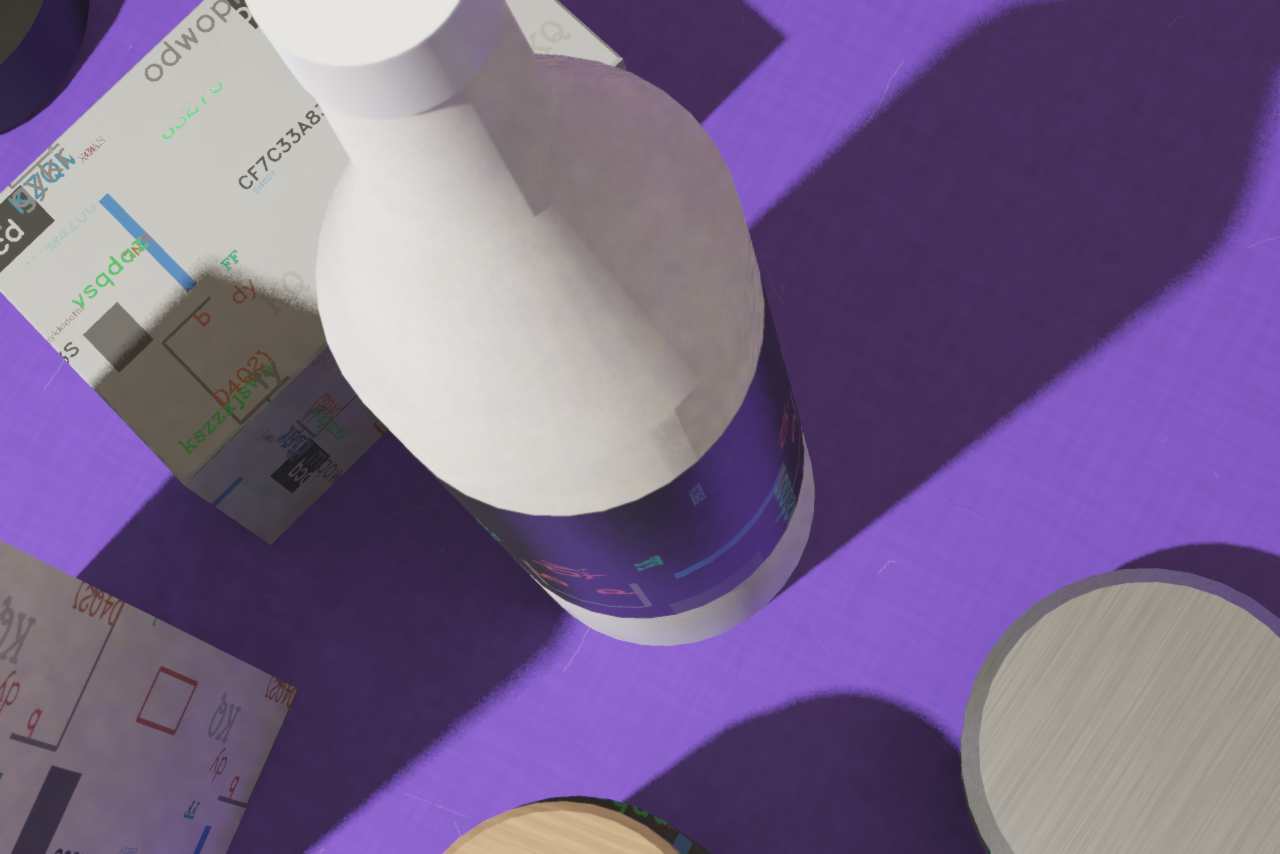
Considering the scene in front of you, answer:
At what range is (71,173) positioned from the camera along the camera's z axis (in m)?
0.535

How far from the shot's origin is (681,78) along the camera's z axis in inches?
23.37

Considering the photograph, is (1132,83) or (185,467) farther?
(1132,83)

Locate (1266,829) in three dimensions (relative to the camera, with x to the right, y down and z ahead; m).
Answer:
(0.138, 0.089, 0.491)

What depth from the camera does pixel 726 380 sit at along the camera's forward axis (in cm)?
39.3

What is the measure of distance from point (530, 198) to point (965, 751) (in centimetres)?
22.7

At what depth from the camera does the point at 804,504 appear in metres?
0.535

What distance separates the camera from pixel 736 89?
23.26 inches

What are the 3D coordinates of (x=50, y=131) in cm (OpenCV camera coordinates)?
(-16.3, -8.2, 61.6)

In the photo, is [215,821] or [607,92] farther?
[215,821]

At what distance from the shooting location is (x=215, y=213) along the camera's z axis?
0.527 metres

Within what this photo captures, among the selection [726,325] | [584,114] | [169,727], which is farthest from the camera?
[169,727]

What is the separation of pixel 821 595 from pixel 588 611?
0.065 meters

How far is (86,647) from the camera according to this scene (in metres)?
0.438

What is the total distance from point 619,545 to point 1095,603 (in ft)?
0.423

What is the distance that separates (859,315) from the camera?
0.570 m

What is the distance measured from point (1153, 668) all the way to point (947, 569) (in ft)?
0.213
